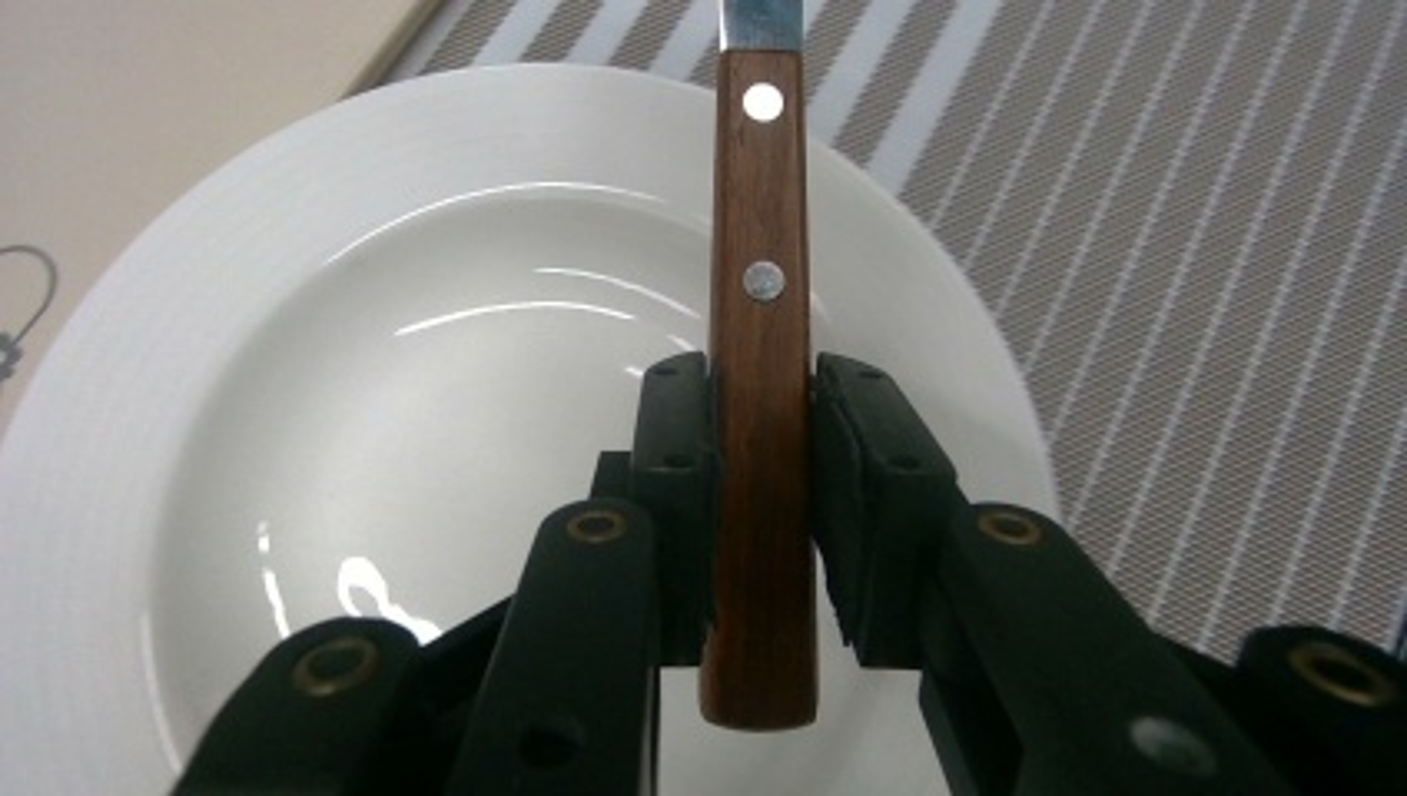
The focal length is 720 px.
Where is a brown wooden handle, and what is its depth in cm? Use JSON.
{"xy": [758, 655], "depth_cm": 8.9}
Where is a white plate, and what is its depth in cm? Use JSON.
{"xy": [330, 396], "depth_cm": 16.8}
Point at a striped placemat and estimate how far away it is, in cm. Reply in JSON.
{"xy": [1136, 150], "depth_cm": 19.8}
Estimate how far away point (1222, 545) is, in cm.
17.6
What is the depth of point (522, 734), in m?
0.047
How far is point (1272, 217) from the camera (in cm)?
19.5
